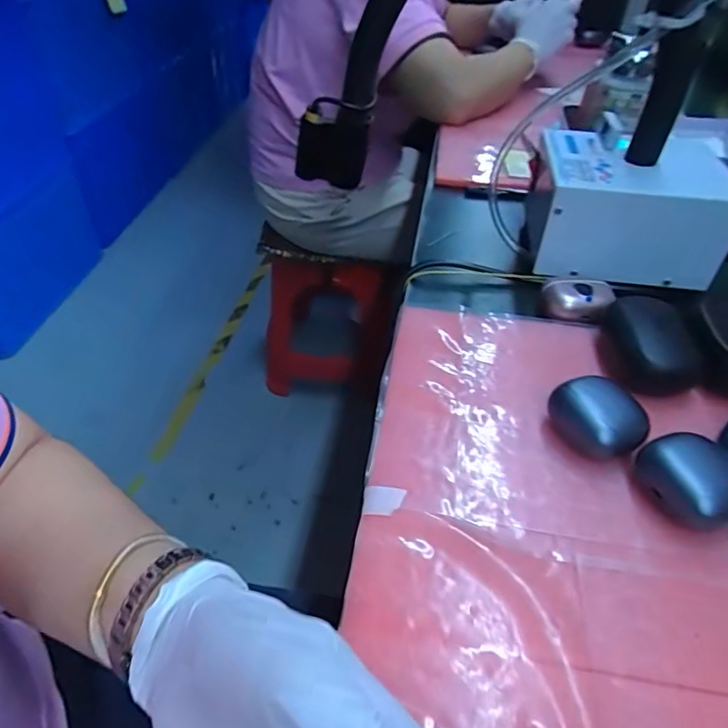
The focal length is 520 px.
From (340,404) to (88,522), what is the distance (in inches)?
41.55

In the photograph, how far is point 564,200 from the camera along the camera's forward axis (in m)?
0.429

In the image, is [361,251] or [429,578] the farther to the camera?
[361,251]

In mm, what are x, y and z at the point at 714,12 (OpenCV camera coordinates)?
(877, -875, 1336)

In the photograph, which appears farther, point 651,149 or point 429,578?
point 651,149

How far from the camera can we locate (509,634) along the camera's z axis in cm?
24.5

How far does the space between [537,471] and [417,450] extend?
0.244ft

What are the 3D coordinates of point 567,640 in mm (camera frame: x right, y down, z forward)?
(97, 132, 243)

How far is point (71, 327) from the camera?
164.0 cm

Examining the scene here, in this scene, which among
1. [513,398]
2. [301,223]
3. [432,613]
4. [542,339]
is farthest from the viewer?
[301,223]

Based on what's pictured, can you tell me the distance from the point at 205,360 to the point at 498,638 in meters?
1.349

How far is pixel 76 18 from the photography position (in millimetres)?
1576

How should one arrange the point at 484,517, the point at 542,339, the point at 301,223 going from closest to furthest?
the point at 484,517, the point at 542,339, the point at 301,223

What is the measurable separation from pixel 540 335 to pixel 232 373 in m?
1.119

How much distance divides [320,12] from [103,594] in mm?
840

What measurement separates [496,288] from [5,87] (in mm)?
1756

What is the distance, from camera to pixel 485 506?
0.977ft

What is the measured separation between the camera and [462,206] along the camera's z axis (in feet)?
2.013

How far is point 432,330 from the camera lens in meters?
0.417

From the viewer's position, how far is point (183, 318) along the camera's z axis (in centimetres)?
168.0

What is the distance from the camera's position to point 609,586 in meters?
0.265

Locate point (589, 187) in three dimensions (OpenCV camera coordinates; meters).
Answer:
(0.180, -0.140, 0.422)

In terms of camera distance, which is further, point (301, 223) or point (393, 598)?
point (301, 223)
